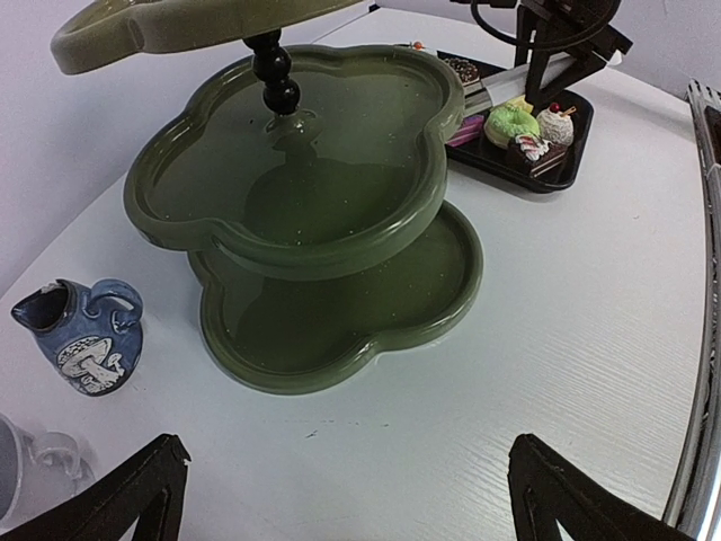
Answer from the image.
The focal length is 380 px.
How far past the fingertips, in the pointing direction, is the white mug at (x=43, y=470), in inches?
About 1.4 in along the axis.
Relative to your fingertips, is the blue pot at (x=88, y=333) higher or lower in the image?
The blue pot at (x=88, y=333) is higher in the image.
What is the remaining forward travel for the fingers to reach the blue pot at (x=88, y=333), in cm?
Still 14.2 cm.
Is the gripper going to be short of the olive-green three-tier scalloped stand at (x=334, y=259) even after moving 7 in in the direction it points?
no
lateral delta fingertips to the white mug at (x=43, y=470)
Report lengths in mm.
Maybe 207 mm to the left.
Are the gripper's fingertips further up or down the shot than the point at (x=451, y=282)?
The gripper's fingertips are further down in the shot.
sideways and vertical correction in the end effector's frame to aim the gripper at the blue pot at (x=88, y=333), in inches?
Shift 8.2 in to the left and 2.7 in down.
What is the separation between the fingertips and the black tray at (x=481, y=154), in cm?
Looks like 39.3 cm.
